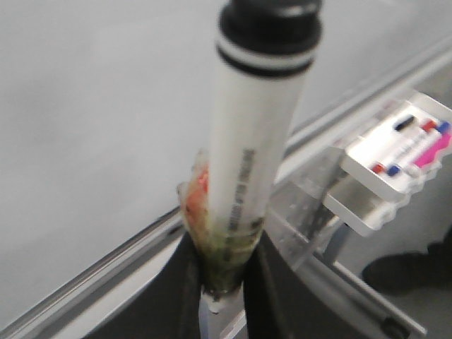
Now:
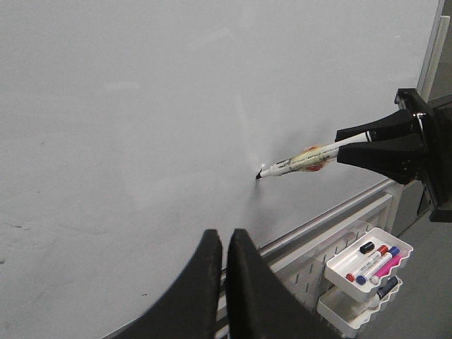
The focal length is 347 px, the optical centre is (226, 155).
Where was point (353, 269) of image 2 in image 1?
[383, 156]
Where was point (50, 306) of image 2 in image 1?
out of view
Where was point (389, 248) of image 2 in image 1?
[438, 123]
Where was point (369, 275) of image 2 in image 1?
[406, 164]
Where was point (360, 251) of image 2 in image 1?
[396, 129]
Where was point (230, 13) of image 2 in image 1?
out of view
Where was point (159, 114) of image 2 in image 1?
out of view
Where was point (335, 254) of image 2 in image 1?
[360, 136]
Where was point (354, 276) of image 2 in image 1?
[385, 166]
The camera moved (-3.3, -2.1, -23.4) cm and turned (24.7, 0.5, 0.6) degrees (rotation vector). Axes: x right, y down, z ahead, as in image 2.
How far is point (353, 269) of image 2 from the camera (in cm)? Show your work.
Match in image 1: (383, 156)
Lens distortion: small
With the camera's turn undone = (383, 156) rotated by (-24.7, -0.5, -0.6) degrees = (396, 314)
Disparity in y = 314 - 269 = 45 px
Pixels from centre = 314 - 155 = 159 px
Depth = (focal length * move down - pixels from centre * move ahead) / disparity = (347 * (-2.1) - 159 * (-23.4)) / 45 = (-728.7 - (-3720.6)) / 45 = 2991.9 / 45 = 66.5 cm
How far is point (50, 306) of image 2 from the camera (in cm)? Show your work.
Match in image 1: out of view, so can't triangulate
Depth ~ 27.6 cm
